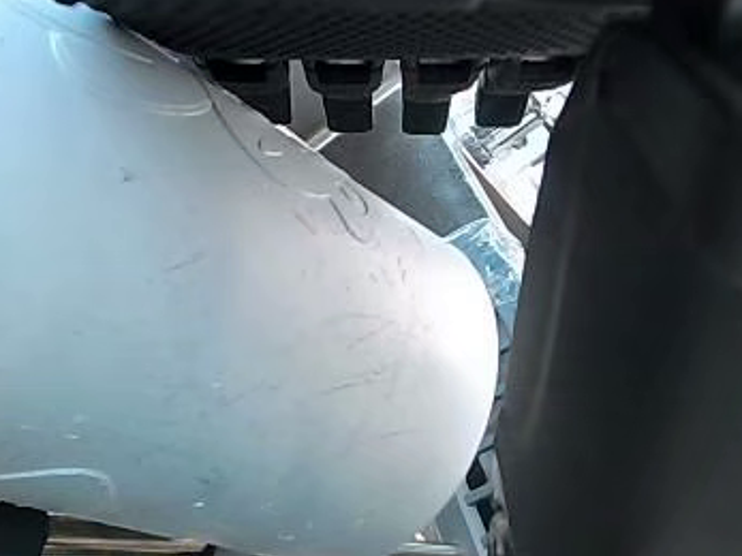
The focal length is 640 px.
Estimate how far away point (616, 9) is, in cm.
6.2
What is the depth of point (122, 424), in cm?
7.6
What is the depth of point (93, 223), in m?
0.069
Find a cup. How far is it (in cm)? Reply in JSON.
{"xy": [90, 309], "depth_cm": 7.0}
